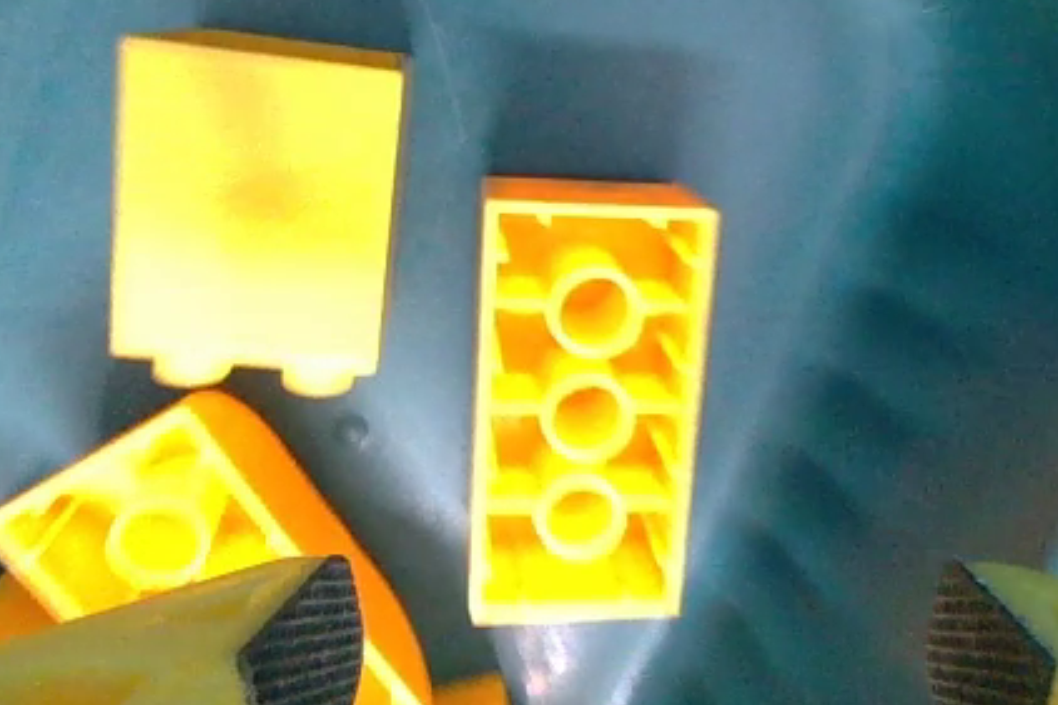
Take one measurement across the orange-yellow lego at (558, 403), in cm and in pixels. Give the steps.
True size ≈ 3.2 cm
Edges: (478, 400), (699, 410)
Size in the image = sqrt((699 - 478)^2 + (410 - 400)^2) = 221 px
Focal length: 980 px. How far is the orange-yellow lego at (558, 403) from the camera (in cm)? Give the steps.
Depth = focal length * true size / size in the image = 980 * 3.2 / 221 = 14.2 cm
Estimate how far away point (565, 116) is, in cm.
15.2
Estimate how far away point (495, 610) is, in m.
0.147
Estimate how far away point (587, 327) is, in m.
0.140
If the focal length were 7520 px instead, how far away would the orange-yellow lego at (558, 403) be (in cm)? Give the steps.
Depth = focal length * true size / size in the image = 7520 * 3.2 / 221 = 108.9 cm
